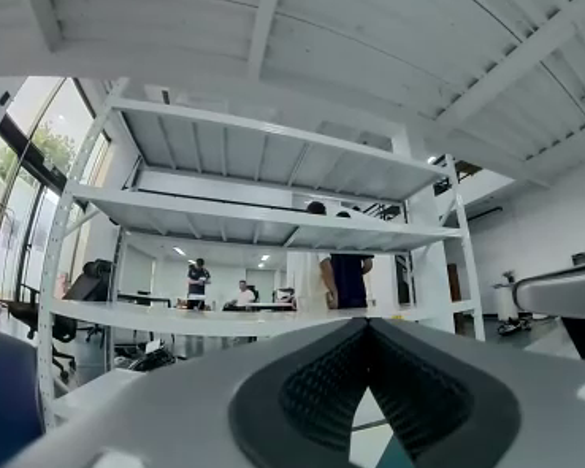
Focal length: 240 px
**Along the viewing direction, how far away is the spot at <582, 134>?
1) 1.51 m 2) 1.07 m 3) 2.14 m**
1

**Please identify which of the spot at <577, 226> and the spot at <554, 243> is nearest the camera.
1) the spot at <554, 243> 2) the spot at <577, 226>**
2

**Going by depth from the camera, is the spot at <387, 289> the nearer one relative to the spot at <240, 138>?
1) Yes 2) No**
2

